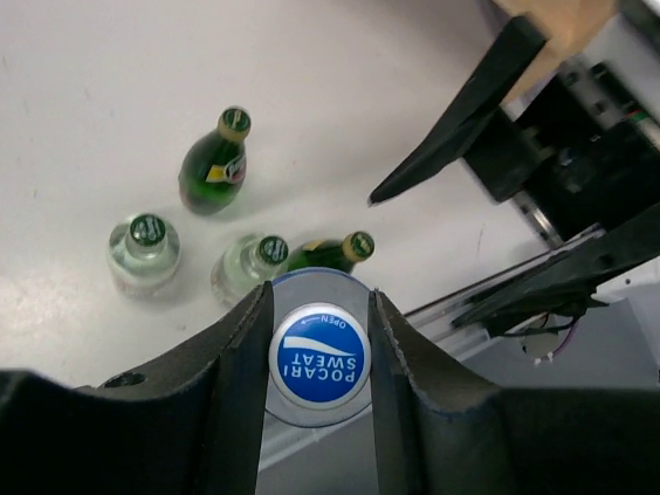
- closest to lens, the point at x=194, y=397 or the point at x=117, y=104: the point at x=194, y=397
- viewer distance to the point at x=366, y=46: 74.0 centimeters
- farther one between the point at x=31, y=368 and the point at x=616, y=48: the point at x=31, y=368
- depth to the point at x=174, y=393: 6.3 centimeters
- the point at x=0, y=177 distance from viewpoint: 48.9 centimeters
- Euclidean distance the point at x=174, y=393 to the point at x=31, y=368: 49.2 centimeters
